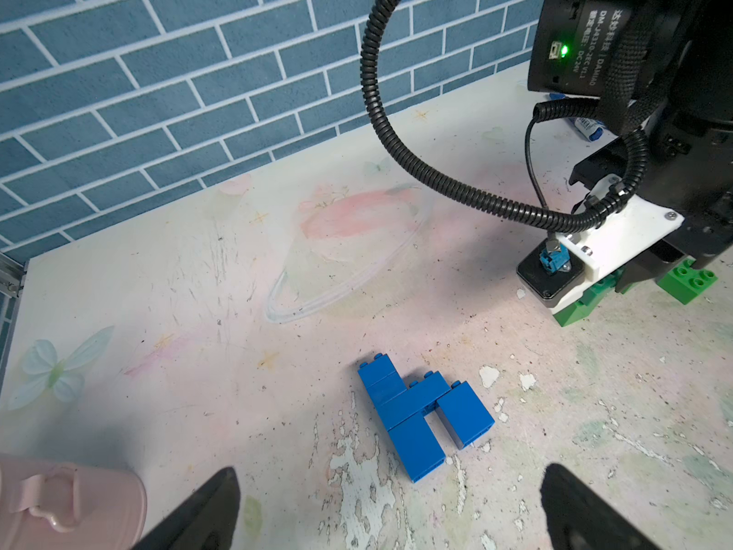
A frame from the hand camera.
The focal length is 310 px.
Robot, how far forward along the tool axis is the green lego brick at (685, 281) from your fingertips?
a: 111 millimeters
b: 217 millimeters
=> b
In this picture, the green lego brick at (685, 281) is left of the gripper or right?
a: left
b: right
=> b
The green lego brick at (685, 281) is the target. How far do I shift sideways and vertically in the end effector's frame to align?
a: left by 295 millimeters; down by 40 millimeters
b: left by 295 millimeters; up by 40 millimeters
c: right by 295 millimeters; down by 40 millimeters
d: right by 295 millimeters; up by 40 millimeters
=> c
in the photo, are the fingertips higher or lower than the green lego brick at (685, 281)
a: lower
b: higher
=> a
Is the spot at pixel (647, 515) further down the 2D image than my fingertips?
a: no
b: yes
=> b
